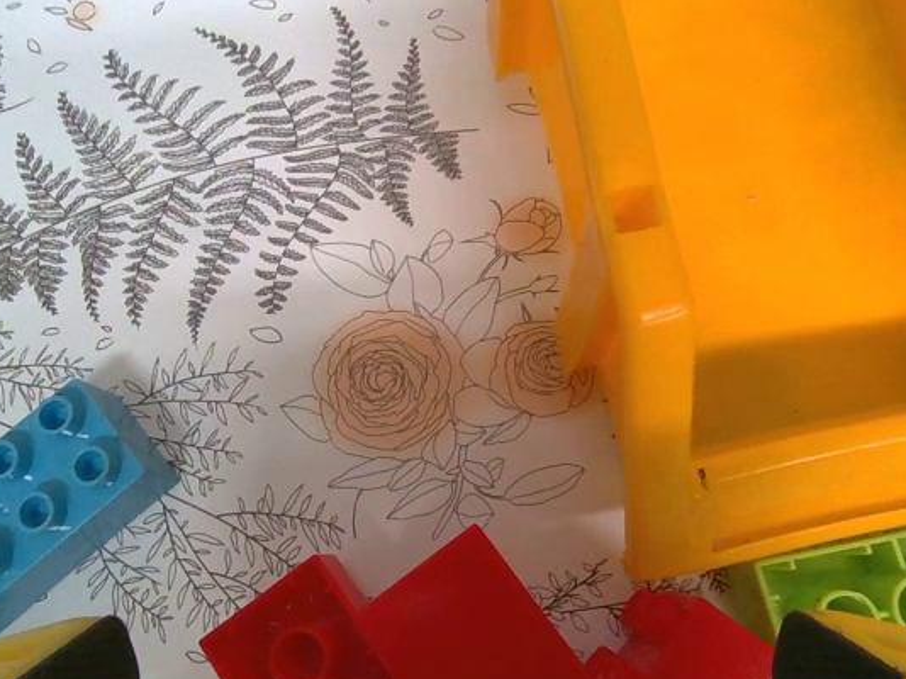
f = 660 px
Question: With x growing to the right, is centre_x minus the orange bin located at <767, 151>'s x greater than zero?
A: yes
B: no
Answer: B: no

Question: To back away from the blue brick located at <51, 491>, should the gripper move toward the right or left side of the image?
A: right
B: left
Answer: A: right

